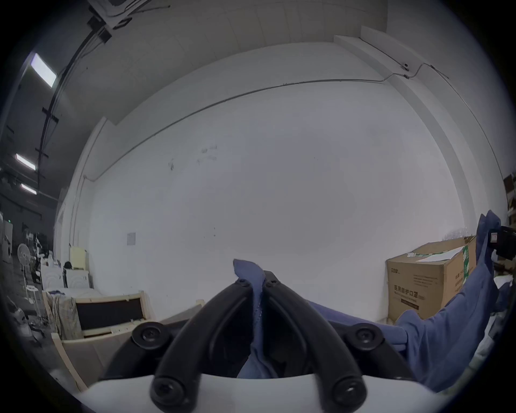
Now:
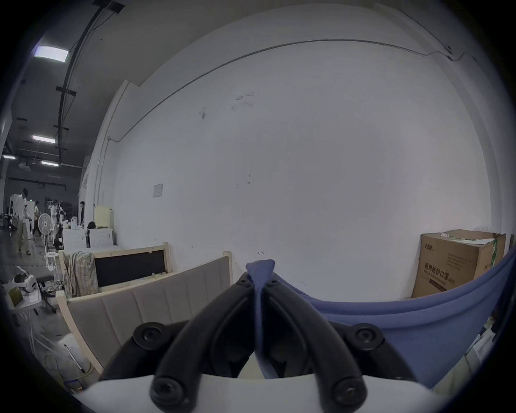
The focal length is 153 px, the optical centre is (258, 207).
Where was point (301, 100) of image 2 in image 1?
[260, 152]
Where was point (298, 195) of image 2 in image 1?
[260, 245]
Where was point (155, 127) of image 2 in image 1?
[128, 173]
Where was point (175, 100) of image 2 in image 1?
[147, 147]
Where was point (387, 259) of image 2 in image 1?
[354, 291]
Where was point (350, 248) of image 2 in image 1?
[315, 288]
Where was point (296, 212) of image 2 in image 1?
[260, 261]
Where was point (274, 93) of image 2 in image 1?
[235, 146]
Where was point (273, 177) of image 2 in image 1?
[236, 229]
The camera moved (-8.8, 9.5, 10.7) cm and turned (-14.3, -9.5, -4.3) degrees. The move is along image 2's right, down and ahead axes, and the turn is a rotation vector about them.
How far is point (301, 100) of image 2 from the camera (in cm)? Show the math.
In image 1: (260, 152)
Lens distortion: too large to triangulate
Depth by eye ≈ 108.4 cm
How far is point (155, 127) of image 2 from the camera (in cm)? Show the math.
In image 1: (128, 173)
Lens distortion: too large to triangulate
Depth by eye ≈ 197.6 cm
